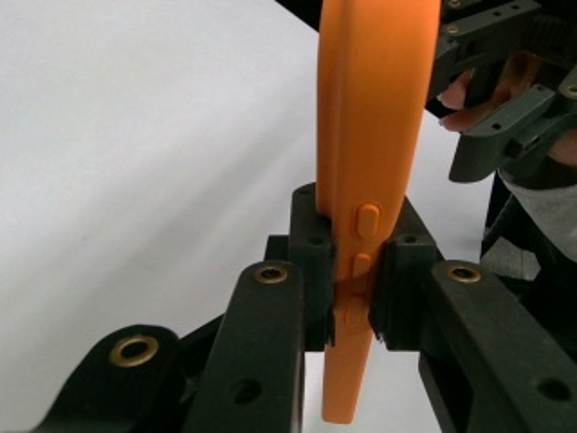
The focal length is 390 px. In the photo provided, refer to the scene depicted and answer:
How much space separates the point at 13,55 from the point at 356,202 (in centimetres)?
31.3

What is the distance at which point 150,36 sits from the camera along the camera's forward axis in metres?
0.359

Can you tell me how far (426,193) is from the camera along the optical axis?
392 mm

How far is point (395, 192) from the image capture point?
7.7 cm

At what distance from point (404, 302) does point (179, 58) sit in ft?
1.118

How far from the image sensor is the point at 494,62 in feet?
0.595

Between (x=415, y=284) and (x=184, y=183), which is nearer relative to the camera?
(x=415, y=284)

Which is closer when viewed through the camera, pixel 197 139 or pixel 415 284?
pixel 415 284

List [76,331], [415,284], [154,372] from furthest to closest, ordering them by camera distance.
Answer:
[76,331] > [415,284] > [154,372]

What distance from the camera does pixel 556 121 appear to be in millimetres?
136

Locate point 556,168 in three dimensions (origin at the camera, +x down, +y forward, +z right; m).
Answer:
(-0.031, 0.235, 0.171)

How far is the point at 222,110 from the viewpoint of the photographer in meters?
0.342

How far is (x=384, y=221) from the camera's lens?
81 millimetres

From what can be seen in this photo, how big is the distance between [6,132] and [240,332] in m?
0.261

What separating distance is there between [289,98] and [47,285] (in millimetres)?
269

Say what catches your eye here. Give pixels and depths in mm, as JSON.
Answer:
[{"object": "case", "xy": [372, 109], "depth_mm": 66}]

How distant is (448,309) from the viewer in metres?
0.065

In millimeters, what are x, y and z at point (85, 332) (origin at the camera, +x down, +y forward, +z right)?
(59, 205, -102)
